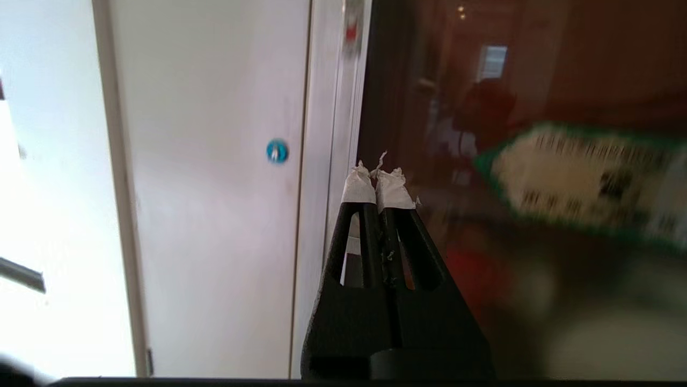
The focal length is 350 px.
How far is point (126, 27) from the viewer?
31.74 inches

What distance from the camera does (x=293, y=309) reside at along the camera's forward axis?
2.829 feet

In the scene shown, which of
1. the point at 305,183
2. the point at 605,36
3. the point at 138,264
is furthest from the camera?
the point at 138,264

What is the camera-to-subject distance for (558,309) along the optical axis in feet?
1.498

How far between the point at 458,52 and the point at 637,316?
39.5 centimetres

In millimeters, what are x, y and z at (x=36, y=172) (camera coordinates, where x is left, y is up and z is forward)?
(929, 63, 1028)

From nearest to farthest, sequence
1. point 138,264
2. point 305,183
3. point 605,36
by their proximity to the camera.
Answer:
point 605,36 → point 305,183 → point 138,264

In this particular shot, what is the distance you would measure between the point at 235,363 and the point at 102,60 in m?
0.875

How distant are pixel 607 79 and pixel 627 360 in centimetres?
35.2

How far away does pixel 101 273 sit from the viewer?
1.045 metres

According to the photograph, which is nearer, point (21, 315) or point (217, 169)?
point (217, 169)

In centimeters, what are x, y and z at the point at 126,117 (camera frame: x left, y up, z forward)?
(56.3, 19.6, 88.2)

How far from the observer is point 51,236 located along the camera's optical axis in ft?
3.562

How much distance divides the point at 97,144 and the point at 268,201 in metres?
0.506

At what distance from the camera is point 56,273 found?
44.60 inches

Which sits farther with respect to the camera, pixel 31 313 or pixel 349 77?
pixel 31 313

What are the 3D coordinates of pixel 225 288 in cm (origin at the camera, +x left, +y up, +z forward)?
(32.1, -25.1, 92.1)

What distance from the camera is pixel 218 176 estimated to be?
0.830m

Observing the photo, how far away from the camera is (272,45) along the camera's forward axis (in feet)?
2.289

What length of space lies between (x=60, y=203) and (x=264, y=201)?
2.310 ft

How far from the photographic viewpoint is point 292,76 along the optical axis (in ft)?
2.299

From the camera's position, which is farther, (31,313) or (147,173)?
(31,313)

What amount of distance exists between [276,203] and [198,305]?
0.431 meters
